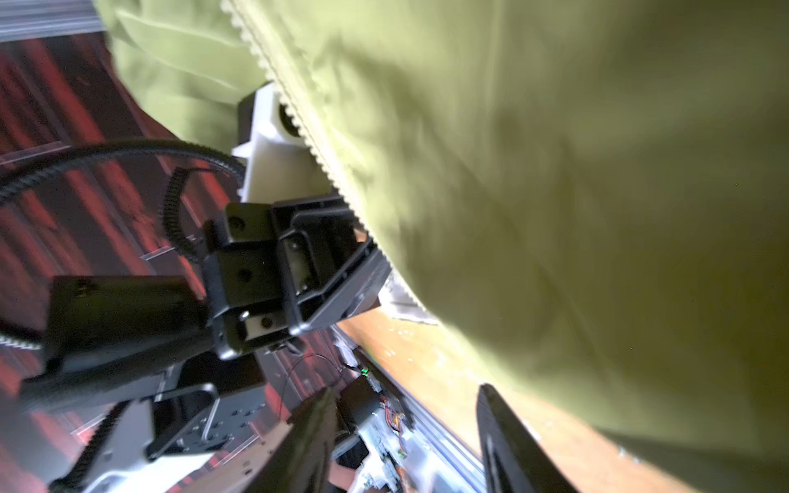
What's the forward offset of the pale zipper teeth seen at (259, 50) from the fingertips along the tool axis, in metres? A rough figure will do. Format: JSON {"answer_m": 0.03}
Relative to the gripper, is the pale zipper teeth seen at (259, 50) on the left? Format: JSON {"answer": true}
